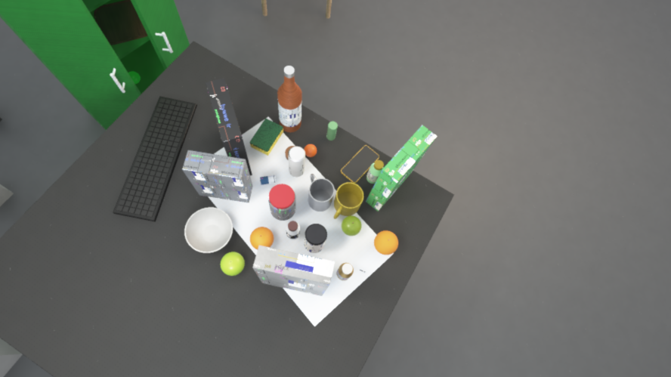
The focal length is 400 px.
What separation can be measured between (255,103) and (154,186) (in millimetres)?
448

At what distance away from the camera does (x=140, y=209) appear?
124.5cm

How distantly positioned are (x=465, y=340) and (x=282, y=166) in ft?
3.983

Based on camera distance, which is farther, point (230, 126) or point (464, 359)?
point (464, 359)

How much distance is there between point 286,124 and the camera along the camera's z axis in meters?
1.354

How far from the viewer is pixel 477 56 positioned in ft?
8.030

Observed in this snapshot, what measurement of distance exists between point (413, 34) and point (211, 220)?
1821 millimetres

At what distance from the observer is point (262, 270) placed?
37.70 inches

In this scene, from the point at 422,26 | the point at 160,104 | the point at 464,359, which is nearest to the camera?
the point at 160,104

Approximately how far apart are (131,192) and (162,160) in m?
0.136

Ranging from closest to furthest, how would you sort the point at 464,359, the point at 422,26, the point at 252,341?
the point at 252,341
the point at 464,359
the point at 422,26

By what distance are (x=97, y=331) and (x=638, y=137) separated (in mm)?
2842

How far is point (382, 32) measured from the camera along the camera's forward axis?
244.3cm

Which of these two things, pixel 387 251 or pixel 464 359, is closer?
pixel 387 251

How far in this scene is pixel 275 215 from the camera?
1.250 meters

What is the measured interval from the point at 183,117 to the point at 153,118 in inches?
3.91

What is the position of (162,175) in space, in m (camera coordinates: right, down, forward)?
(-0.558, -0.041, 1.287)

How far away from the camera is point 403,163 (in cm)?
109.6

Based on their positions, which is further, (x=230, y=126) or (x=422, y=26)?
(x=422, y=26)

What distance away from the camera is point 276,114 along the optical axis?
56.05 inches

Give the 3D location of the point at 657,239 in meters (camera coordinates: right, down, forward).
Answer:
(1.729, 0.272, 2.130)

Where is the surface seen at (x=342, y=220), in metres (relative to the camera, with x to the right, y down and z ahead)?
(0.023, 0.104, 1.270)

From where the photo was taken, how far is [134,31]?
5.433 ft
